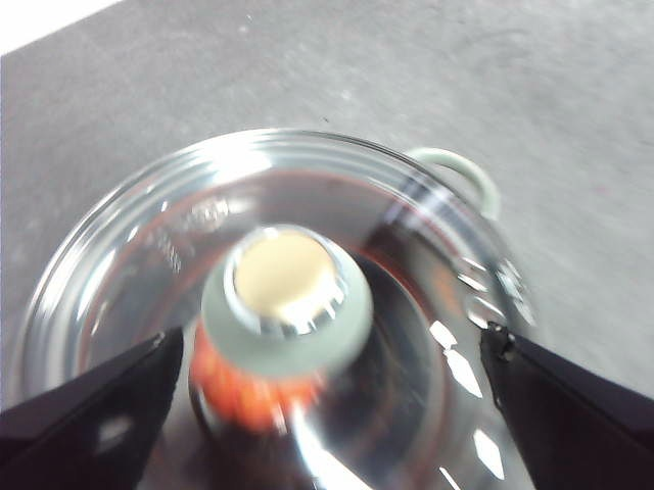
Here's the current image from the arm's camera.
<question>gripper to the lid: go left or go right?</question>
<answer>Right.</answer>
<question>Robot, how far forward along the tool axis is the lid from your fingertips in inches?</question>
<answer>5.4 inches.</answer>
